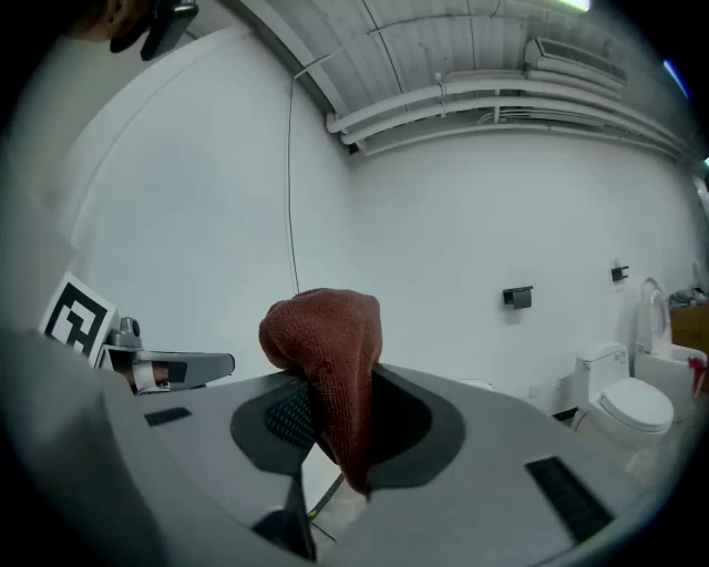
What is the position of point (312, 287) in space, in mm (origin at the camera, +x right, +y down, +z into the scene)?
(-217, 28, 846)

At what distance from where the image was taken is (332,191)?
1.173 m

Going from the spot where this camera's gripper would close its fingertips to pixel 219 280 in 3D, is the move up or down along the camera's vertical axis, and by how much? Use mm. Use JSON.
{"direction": "up", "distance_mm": 57}

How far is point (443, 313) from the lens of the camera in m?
1.077

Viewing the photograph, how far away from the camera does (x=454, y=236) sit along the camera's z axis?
3.582 feet

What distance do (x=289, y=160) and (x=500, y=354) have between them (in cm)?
179.3

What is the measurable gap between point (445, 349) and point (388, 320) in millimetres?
466

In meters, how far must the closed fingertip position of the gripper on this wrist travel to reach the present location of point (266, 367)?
0.584

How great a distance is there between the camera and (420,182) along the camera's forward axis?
4.055 ft

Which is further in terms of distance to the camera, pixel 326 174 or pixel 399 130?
pixel 399 130

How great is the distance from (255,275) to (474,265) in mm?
1286

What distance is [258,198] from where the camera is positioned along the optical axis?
1.916 ft

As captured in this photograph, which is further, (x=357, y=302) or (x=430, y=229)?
(x=430, y=229)

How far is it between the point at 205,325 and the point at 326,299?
50.2 centimetres

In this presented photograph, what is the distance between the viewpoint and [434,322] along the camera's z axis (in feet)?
3.595

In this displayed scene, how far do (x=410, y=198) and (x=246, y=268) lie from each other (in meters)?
1.284

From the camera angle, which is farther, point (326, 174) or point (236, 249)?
point (326, 174)

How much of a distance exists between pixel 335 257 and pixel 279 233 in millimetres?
450

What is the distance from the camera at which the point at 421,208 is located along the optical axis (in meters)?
1.212

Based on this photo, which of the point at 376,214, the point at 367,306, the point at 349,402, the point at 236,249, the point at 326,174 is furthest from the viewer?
the point at 376,214

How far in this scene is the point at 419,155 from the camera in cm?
125.9

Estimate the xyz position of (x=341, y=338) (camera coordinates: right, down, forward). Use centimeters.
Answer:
(-0.7, 3.0, 8.6)

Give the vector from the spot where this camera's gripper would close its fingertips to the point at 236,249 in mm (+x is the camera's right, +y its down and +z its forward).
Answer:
(-393, -162, 384)

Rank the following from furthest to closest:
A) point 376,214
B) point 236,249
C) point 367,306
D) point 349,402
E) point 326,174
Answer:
point 376,214 → point 326,174 → point 236,249 → point 367,306 → point 349,402

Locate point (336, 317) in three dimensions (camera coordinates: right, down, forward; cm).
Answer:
(-1.0, 2.0, 9.1)

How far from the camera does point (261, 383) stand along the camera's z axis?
69mm

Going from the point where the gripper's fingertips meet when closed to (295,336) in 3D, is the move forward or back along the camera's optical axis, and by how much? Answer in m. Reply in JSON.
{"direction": "back", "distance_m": 0.023}
